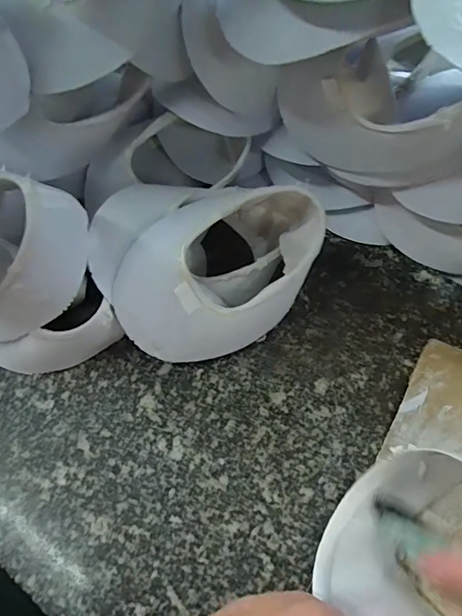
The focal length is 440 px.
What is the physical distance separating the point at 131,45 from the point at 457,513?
15.14 inches

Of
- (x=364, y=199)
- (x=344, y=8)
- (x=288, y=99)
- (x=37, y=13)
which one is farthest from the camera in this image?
(x=364, y=199)

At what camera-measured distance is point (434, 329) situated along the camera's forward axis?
1.218 ft

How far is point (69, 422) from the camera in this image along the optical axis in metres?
0.350

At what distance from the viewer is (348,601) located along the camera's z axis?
269mm

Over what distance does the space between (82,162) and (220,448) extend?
25.0cm

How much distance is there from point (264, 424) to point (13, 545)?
193 mm

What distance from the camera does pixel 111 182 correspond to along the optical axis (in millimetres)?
376

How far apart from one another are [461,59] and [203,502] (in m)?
0.309

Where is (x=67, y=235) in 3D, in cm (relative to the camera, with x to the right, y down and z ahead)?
(-10.6, -4.7, 28.9)

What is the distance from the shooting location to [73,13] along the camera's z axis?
286mm

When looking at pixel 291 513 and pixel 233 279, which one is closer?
pixel 291 513

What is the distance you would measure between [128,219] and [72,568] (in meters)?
0.246

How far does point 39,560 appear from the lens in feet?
1.002

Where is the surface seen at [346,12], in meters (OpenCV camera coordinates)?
(0.065, -0.168, 0.247)

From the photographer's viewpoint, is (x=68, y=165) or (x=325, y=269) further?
(x=325, y=269)

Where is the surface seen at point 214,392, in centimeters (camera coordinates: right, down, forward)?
(-1.3, 6.7, 35.4)

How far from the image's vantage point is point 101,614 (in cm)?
29.0

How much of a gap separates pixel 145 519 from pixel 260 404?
11.5 centimetres

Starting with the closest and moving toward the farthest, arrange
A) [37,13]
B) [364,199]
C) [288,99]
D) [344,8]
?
[344,8], [37,13], [288,99], [364,199]

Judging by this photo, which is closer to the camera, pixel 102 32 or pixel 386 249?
pixel 102 32

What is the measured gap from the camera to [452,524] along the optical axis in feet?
0.972

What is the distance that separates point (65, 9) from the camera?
28.6 cm
